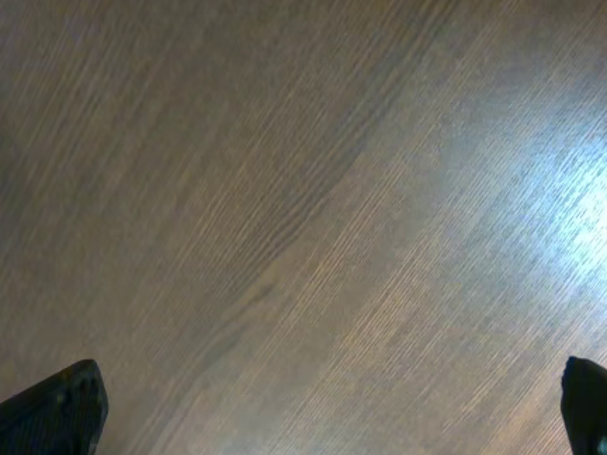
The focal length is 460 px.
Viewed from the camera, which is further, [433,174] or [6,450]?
[433,174]

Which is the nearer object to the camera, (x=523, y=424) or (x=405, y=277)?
(x=405, y=277)

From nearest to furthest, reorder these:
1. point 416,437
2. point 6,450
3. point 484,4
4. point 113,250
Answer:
point 6,450
point 484,4
point 113,250
point 416,437

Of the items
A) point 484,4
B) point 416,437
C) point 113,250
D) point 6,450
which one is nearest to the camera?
point 6,450

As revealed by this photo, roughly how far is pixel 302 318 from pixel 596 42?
0.922 feet

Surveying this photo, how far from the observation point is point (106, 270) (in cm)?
34.4

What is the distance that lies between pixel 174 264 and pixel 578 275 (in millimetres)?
299

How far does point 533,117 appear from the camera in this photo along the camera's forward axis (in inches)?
12.06

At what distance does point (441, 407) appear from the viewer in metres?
0.358

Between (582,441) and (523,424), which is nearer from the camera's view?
(582,441)

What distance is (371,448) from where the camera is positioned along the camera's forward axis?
36.8 cm

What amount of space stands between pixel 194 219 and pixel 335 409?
18.4 centimetres

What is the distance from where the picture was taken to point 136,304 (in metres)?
0.349

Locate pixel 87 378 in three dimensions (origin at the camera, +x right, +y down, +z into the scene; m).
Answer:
(-0.044, 0.031, 0.095)

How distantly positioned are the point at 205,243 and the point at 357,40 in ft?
0.584

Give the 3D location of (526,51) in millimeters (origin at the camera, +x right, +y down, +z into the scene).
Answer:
(150, -119, 297)

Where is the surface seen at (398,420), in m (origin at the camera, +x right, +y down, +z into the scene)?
(0.076, 0.154, 0.362)

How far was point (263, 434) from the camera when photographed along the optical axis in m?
0.369

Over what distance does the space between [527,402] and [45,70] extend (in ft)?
1.417

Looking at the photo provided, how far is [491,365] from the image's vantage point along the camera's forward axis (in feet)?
1.141

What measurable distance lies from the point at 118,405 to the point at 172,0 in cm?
30.5

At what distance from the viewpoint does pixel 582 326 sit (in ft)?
1.108

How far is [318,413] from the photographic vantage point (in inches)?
14.29
